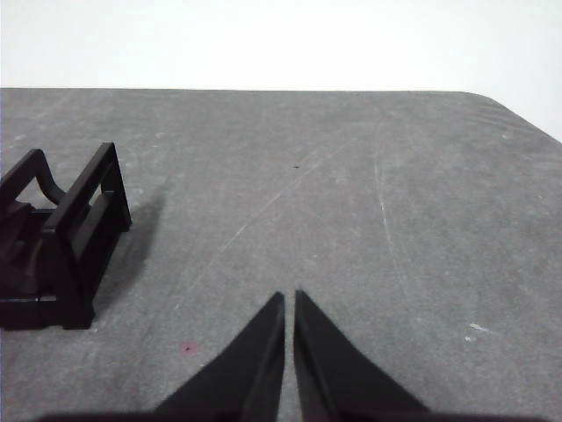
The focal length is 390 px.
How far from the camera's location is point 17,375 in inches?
8.93

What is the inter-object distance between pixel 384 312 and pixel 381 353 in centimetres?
3.5

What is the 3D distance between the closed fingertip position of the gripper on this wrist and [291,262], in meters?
0.198

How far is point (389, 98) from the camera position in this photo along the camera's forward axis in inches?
27.54

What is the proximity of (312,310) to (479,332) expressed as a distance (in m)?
0.211

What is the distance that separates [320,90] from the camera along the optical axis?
2.354 feet

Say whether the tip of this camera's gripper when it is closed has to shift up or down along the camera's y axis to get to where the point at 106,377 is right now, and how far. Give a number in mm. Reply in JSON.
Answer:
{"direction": "down", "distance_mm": 67}

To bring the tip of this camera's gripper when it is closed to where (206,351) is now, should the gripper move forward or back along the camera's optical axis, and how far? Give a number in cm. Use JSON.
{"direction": "forward", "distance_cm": 12.4}

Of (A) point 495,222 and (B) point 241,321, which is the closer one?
(B) point 241,321

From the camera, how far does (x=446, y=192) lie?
0.427 metres

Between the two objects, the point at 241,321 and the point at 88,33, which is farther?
the point at 88,33

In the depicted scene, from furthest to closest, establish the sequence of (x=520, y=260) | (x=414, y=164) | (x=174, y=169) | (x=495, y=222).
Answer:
(x=414, y=164) → (x=174, y=169) → (x=495, y=222) → (x=520, y=260)

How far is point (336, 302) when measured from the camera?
0.286 m

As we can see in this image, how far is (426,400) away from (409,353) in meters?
0.031

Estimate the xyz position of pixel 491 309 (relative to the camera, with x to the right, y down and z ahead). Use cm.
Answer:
(14.6, 7.2, 28.6)

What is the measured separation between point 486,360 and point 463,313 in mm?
38

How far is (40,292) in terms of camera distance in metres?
0.251

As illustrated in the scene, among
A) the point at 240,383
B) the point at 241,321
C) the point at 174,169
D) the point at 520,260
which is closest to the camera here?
the point at 240,383

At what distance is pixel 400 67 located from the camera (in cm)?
70.7

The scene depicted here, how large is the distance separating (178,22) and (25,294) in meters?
0.526

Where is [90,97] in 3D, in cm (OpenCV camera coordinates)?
(-31.5, -18.0, 63.6)

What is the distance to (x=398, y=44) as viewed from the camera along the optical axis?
0.686 metres

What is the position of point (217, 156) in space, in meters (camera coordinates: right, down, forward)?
(-0.085, -0.065, 0.477)

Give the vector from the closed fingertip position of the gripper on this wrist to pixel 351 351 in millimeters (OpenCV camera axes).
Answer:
(13, 1, -38)

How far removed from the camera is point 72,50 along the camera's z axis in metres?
0.644

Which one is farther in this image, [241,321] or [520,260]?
[520,260]

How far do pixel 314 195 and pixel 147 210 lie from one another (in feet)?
0.539
